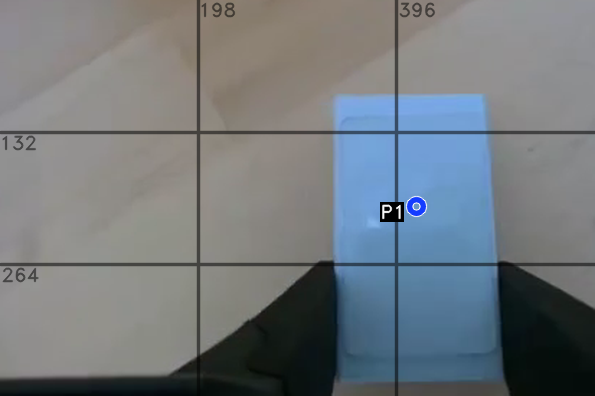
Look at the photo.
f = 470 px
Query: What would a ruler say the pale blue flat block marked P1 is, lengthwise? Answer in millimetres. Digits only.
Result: 58
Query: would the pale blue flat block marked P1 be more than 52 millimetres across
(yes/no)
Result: No
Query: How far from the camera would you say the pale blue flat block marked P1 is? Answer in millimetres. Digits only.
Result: 95
